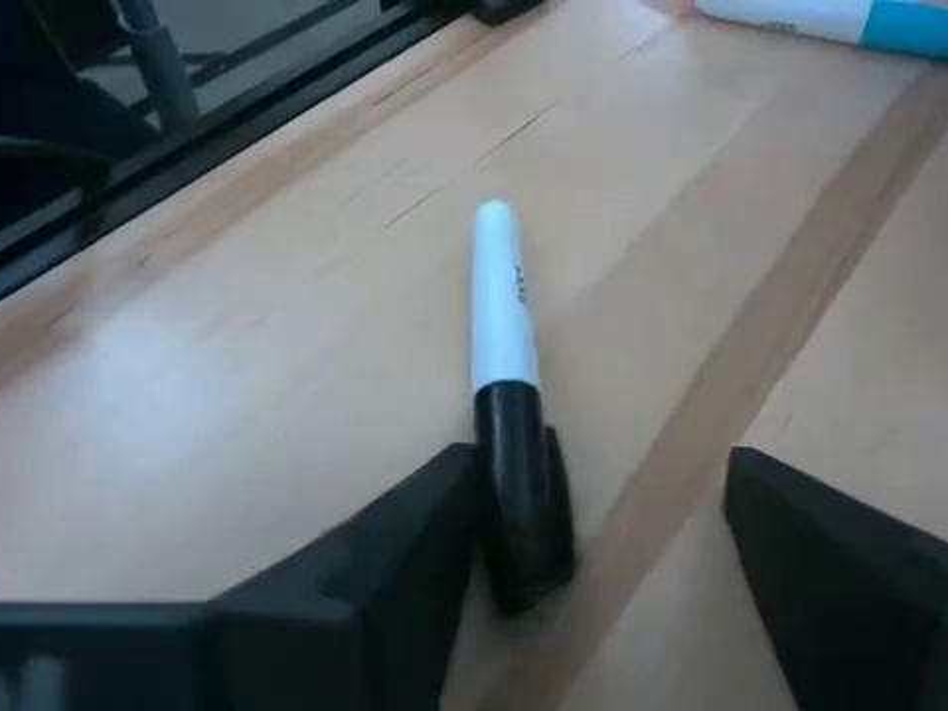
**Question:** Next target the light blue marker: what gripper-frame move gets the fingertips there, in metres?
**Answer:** right by 0.068, up by 0.075 and forward by 0.068

